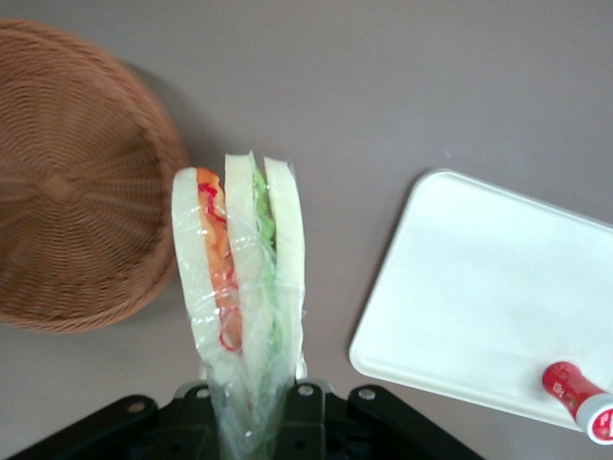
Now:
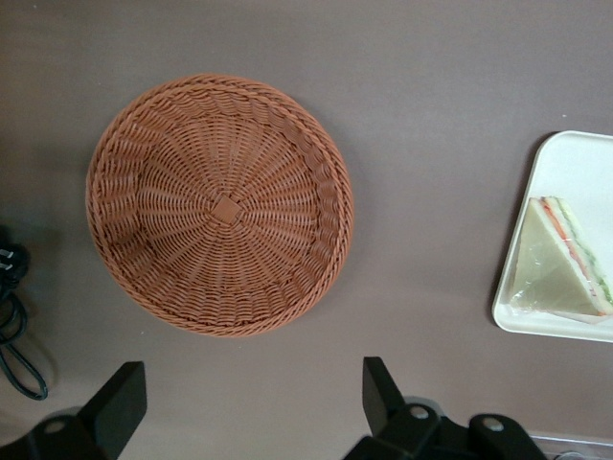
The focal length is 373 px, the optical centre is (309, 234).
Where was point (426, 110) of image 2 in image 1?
[301, 119]
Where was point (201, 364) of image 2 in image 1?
[20, 357]
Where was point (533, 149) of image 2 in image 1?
[410, 182]
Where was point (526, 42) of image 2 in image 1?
[415, 67]
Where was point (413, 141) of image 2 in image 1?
[283, 150]
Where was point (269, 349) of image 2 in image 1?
[102, 351]
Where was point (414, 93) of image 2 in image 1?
[289, 97]
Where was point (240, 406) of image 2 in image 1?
[62, 410]
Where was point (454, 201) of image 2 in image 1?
[322, 224]
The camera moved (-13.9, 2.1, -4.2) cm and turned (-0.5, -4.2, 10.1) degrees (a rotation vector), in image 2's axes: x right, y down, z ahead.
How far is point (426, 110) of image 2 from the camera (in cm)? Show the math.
Match in image 1: (301, 119)
Lens distortion: small
Without the rotation = (301, 119) rotated by (0.5, 4.2, -10.1) degrees = (308, 116)
Parallax in x = 308 - 426 = -118 px
Pixels from centre = 308 - 309 = -1 px
Depth = (focal length · move right - pixels from centre · move ahead) / parallax = (373 · (-13.9) - (-1) · (-4.2)) / (-118) = (-5184.7 - 4.2) / (-118) = -5188.9 / (-118) = 44.0 cm
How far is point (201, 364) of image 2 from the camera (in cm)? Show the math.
Match in image 1: (20, 357)
Lens distortion: small
Without the rotation = (20, 357) rotated by (0.5, 4.2, -10.1) degrees = (86, 391)
Parallax in x = 86 - 201 = -115 px
Pixels from centre = 86 - 309 = -223 px
Depth = (focal length · move right - pixels from centre · move ahead) / parallax = (373 · (-13.9) - (-223) · (-4.2)) / (-115) = (-5184.7 - 936.6) / (-115) = -6121.3 / (-115) = 53.2 cm
